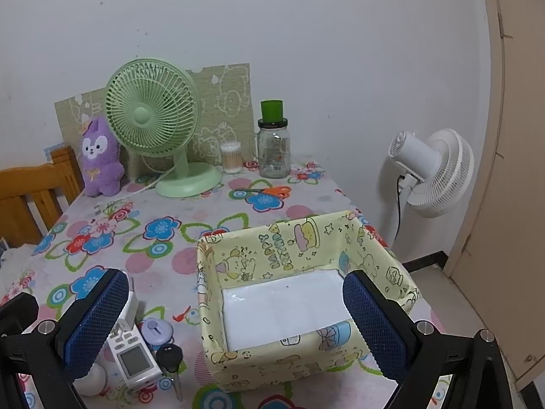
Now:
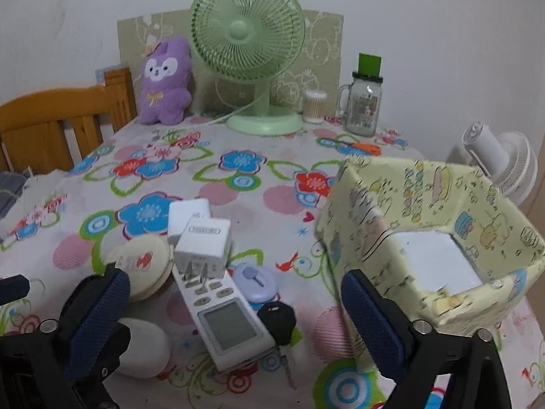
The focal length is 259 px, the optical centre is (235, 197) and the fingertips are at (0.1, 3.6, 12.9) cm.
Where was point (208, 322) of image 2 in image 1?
[122, 359]
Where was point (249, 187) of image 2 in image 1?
[162, 254]
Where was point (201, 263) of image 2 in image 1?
[115, 323]
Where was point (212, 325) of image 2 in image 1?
[124, 361]
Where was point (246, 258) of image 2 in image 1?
[152, 314]
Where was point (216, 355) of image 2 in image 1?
[126, 380]
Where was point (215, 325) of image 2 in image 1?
[127, 361]
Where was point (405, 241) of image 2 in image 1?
[281, 287]
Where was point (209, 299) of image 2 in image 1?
[123, 344]
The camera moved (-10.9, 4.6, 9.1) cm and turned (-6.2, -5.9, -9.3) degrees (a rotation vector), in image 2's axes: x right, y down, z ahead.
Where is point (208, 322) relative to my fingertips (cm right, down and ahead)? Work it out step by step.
In image 1: (122, 359)
Lens distortion: too large to triangulate
Depth by eye: about 17.0 cm
Right of the camera: about -1.9 cm
Down from the camera: about 9.0 cm
Offset = (right, down, depth) - fingertips = (-1.9, 9.0, 17.0) - (0.1, 3.6, 12.9) = (-2.0, 5.4, 4.1) cm
Between the fingers? no
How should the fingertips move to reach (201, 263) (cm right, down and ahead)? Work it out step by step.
In image 1: (115, 323)
Lens distortion: too large to triangulate
Depth by eye: about 19.6 cm
Right of the camera: about -2.6 cm
Down from the camera: about 5.2 cm
Offset = (right, down, depth) - fingertips = (-2.6, 5.2, 19.6) - (0.1, 3.6, 12.9) = (-2.7, 1.6, 6.7) cm
Between the fingers? no
